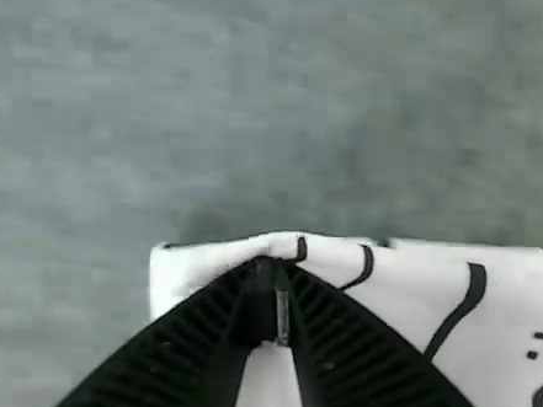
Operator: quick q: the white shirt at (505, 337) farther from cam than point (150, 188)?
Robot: yes
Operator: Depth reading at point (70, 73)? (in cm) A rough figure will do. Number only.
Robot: 13
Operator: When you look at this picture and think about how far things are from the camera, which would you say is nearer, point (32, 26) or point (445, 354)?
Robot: point (32, 26)
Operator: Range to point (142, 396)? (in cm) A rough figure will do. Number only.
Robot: 9
